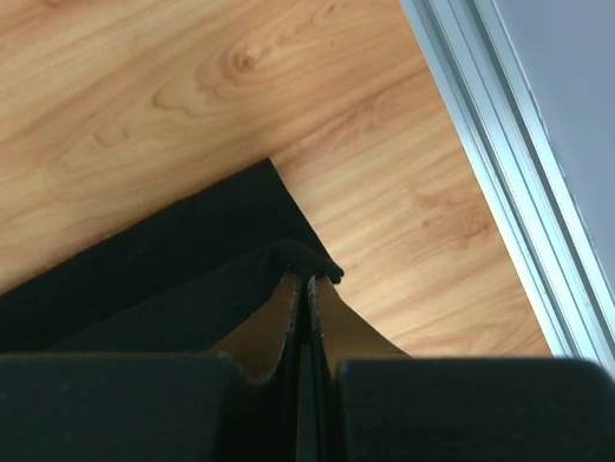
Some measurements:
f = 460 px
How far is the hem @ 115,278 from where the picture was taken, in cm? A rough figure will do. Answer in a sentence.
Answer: From where the picture was taken, the hem @ 115,278 is about 23 cm away.
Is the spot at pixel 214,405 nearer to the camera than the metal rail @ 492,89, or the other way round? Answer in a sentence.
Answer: For the metal rail @ 492,89 versus the spot at pixel 214,405, closer to the camera is the spot at pixel 214,405.
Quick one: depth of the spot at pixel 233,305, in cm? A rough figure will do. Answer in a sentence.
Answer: Looking through the camera, the spot at pixel 233,305 is about 23 cm away.
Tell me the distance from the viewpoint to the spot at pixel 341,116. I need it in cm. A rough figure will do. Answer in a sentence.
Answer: Looking through the camera, the spot at pixel 341,116 is about 23 cm away.
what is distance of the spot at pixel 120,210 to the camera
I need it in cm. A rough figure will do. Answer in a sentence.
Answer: The spot at pixel 120,210 is at a depth of 23 cm.
